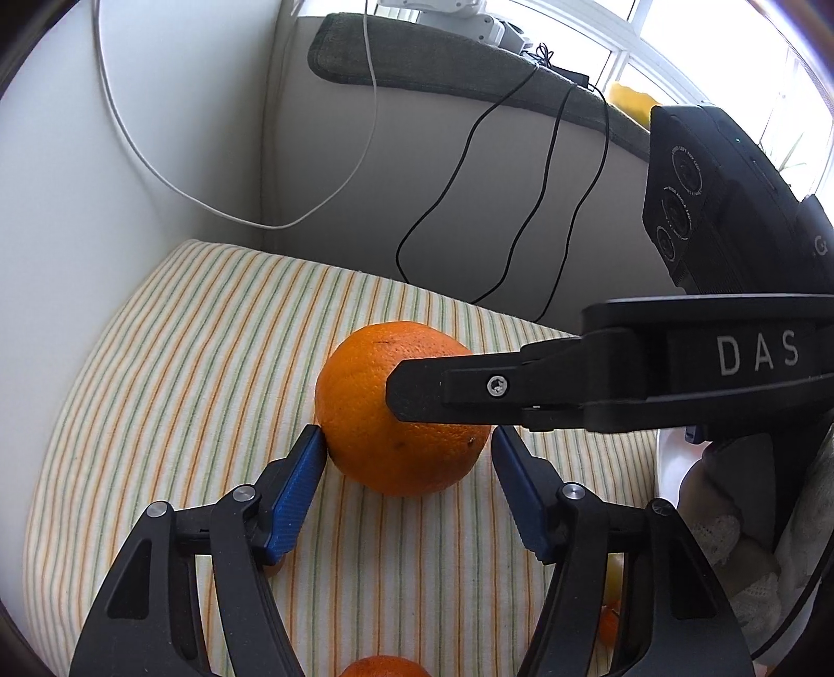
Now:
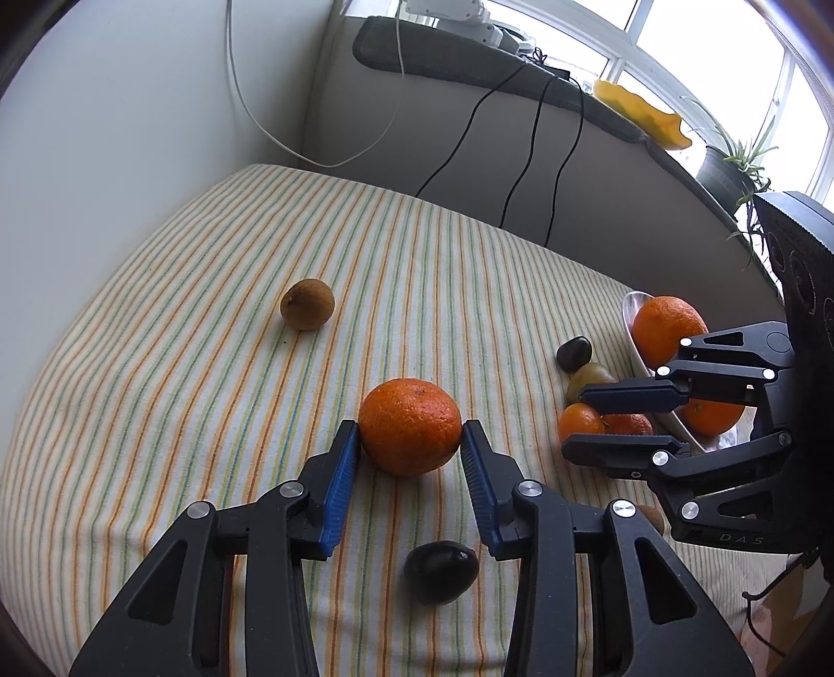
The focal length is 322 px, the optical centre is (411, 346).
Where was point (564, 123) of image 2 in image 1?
[586, 146]
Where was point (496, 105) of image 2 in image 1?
[499, 123]
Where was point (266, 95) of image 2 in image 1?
[190, 144]
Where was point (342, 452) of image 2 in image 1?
on the gripper
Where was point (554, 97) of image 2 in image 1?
[575, 112]
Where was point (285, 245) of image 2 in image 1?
[215, 418]
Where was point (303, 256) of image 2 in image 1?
[238, 441]
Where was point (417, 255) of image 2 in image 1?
hidden
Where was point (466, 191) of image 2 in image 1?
[462, 235]
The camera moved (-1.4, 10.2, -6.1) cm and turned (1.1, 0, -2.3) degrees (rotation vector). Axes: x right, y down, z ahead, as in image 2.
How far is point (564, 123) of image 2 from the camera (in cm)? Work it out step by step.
In image 1: (586, 146)
Lens distortion: too large to triangulate
Depth by eye ≈ 31.6 cm
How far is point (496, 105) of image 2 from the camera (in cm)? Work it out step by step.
In image 1: (499, 123)
Lens distortion: too large to triangulate
Depth by eye ≈ 31.6 cm
